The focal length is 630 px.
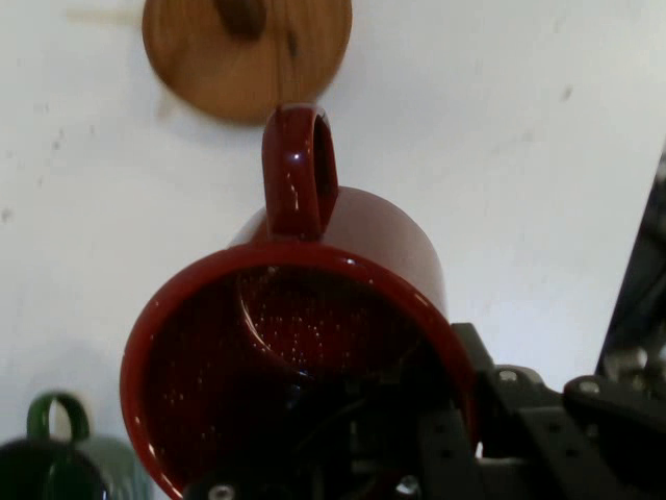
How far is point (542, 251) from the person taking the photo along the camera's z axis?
1.352 feet

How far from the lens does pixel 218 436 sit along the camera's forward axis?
0.183m

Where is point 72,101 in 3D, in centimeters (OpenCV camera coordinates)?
(-19.1, -10.8, 46.5)

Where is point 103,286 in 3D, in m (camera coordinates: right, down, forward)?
(-0.157, 0.026, 0.431)

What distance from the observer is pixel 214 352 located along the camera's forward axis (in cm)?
19.6

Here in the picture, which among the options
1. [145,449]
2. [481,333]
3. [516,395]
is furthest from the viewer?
[481,333]

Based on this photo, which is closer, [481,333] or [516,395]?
[516,395]

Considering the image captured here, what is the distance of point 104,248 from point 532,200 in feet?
0.959

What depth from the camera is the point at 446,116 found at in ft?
1.437

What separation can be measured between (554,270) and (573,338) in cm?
4.4

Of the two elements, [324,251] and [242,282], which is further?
[242,282]

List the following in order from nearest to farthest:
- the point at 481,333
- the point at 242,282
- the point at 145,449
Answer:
the point at 145,449 → the point at 242,282 → the point at 481,333

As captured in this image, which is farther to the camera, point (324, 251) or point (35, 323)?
point (35, 323)

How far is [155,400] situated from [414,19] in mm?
369

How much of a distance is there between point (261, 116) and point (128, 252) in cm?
13.1

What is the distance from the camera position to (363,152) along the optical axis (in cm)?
43.7

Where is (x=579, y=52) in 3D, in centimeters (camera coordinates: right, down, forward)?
(17.0, -13.6, 44.0)

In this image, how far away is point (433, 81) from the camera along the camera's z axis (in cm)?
44.4

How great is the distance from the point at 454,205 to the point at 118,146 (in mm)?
241

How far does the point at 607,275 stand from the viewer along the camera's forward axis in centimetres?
40.6

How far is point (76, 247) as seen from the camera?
439mm

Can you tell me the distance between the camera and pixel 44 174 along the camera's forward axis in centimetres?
45.4

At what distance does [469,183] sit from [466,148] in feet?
0.084
